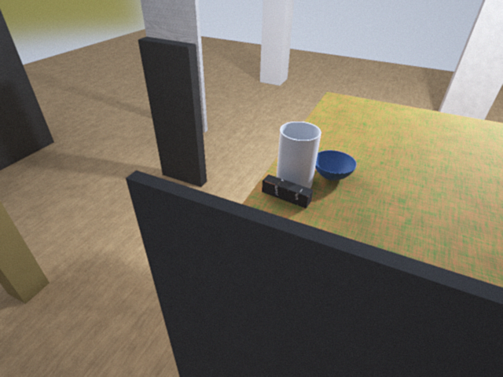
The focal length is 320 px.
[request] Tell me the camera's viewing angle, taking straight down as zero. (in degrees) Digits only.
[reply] 52
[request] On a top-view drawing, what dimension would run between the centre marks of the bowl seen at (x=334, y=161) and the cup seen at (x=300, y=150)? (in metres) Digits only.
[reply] 0.113
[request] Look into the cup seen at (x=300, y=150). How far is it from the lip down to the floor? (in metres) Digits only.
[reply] 0.150
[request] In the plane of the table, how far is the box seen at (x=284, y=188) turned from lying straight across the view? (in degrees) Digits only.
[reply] 30
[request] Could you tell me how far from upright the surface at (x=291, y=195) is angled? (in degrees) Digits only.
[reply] 1
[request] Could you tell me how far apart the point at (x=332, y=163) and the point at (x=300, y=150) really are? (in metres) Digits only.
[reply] 0.202
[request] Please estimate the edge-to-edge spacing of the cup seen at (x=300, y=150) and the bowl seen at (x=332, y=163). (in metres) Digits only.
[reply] 0.007
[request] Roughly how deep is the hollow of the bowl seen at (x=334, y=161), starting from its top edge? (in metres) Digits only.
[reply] 0.046
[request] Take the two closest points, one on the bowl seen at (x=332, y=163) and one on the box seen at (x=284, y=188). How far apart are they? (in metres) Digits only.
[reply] 0.079
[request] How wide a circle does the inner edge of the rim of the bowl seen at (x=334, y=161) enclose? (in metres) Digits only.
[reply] 0.113
